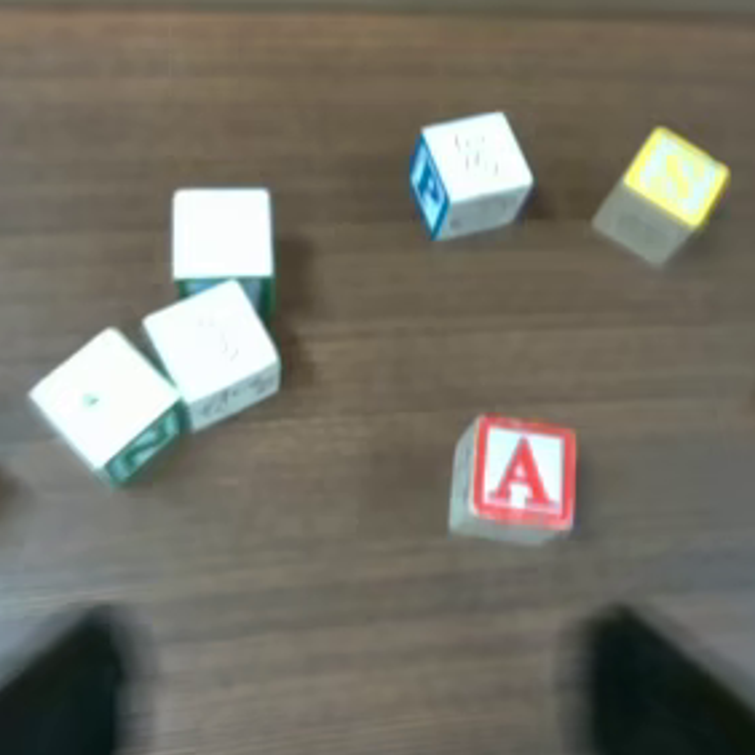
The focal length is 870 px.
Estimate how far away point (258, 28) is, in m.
0.338
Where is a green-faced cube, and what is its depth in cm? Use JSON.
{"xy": [108, 402], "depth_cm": 24.4}
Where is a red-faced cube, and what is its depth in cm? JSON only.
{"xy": [512, 475], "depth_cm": 25.0}
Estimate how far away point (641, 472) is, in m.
0.287
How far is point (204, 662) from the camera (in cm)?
24.9
